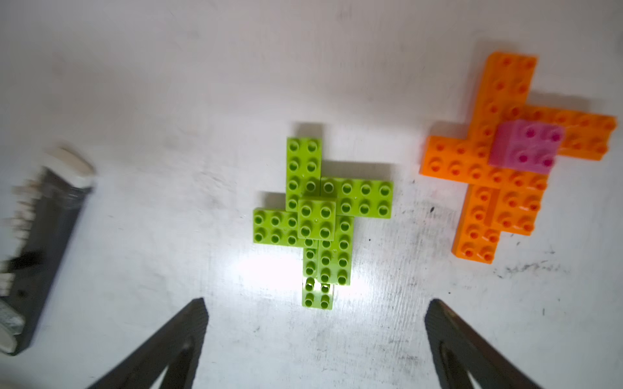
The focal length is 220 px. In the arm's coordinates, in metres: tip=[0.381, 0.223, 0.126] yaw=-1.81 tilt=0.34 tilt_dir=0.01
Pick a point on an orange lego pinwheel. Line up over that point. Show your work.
Orange lego pinwheel: pixel (499, 161)
Where the gripper would land: (326, 240)
Error right in the image ≈ 0.126 m
Error up in the image ≈ 0.062 m
Image right, in the arm's axes = (cos(yaw), sin(yaw)) = (cos(-1.81), sin(-1.81)) = (-0.237, -0.972)
Image up, in the arm's axes = (-sin(yaw), cos(yaw)) = (0.972, -0.237)
Move = error right * image right + error up * image up = 0.126 * (-0.237, -0.972) + 0.062 * (0.972, -0.237) = (0.030, -0.137) m
Goal = tip + move = (0.381, 0.223) + (0.030, -0.137) = (0.411, 0.086) m
Length of the move = sqrt(0.030^2 + (-0.137)^2) = 0.140 m
Lined up before moving (within 0.02 m)? 0.140 >= 0.02, so no
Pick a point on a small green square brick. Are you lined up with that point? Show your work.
Small green square brick: pixel (316, 218)
Where the gripper would land: (326, 240)
Error right in the image ≈ -0.008 m
Error up in the image ≈ 0.018 m
Image right, in the arm's axes = (cos(yaw), sin(yaw)) = (cos(-1.81), sin(-1.81)) = (-0.237, -0.972)
Image up, in the arm's axes = (-sin(yaw), cos(yaw)) = (0.972, -0.237)
Move = error right * image right + error up * image up = -0.008 * (-0.237, -0.972) + 0.018 * (0.972, -0.237) = (0.019, 0.004) m
Goal = tip + move = (0.381, 0.223) + (0.019, 0.004) = (0.400, 0.227) m
Length of the move = sqrt(0.019^2 + 0.004^2) = 0.019 m
Lined up (within 0.02 m)? 0.019 < 0.02, so yes
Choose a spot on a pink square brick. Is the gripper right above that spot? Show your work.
Pink square brick: pixel (525, 146)
Where the gripper would land: (326, 240)
Error right in the image ≈ 0.139 m
Error up in the image ≈ 0.071 m
Image right, in the arm's axes = (cos(yaw), sin(yaw)) = (cos(-1.81), sin(-1.81)) = (-0.237, -0.972)
Image up, in the arm's axes = (-sin(yaw), cos(yaw)) = (0.972, -0.237)
Move = error right * image right + error up * image up = 0.139 * (-0.237, -0.972) + 0.071 * (0.972, -0.237) = (0.036, -0.152) m
Goal = tip + move = (0.381, 0.223) + (0.036, -0.152) = (0.417, 0.071) m
Length of the move = sqrt(0.036^2 + (-0.152)^2) = 0.156 m
Lined up (within 0.02 m)? 0.156 >= 0.02, so no
